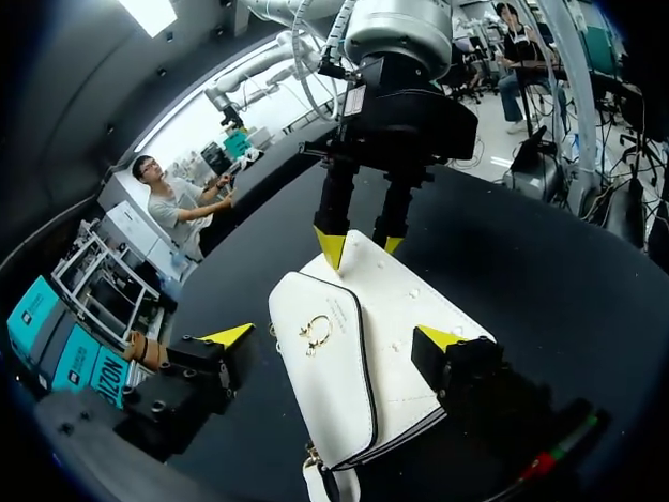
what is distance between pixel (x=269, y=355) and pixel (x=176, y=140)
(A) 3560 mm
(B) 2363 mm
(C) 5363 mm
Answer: C
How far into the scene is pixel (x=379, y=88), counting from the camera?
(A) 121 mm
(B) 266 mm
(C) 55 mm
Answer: A
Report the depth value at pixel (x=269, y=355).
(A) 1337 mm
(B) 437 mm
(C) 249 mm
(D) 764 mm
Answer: C
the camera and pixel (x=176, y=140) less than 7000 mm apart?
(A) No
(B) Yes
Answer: B
